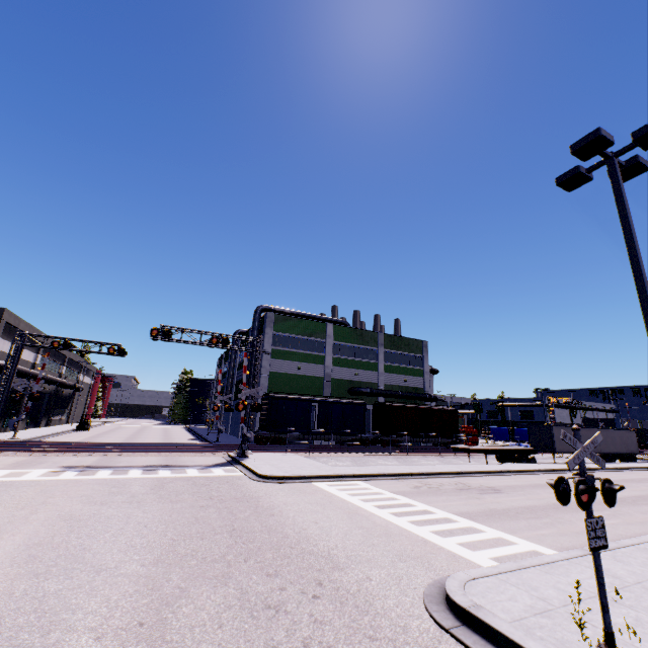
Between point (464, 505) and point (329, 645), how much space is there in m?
10.8

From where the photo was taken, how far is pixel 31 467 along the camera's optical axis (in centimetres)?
1702

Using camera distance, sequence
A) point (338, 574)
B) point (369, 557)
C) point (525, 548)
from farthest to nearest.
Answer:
point (525, 548) → point (369, 557) → point (338, 574)

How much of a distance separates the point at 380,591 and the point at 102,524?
7.88 meters

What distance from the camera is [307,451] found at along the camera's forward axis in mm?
28422

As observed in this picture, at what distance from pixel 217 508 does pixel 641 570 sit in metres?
11.6

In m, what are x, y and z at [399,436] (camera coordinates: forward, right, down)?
(37.00, 8.61, 12.89)

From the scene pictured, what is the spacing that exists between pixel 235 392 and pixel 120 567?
44.3 meters

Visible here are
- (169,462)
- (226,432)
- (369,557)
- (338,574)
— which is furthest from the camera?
(226,432)

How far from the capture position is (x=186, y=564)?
7.02 m

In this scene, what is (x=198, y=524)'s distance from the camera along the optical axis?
31.3 feet

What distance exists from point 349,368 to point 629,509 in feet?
98.0

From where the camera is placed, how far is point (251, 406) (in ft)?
80.8

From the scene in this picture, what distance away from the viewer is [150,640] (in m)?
4.64

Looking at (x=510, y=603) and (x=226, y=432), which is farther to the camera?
(x=226, y=432)

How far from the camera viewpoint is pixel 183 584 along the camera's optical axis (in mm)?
6191

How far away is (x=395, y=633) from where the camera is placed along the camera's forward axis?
200 inches

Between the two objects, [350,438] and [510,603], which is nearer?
[510,603]

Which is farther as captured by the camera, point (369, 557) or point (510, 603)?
point (369, 557)

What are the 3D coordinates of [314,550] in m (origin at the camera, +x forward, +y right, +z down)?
(8.12, -0.24, 5.67)

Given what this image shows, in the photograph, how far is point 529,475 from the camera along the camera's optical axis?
23312mm

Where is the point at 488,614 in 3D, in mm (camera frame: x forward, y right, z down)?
(5199, 2640, 4655)

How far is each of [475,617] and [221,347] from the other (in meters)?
23.6
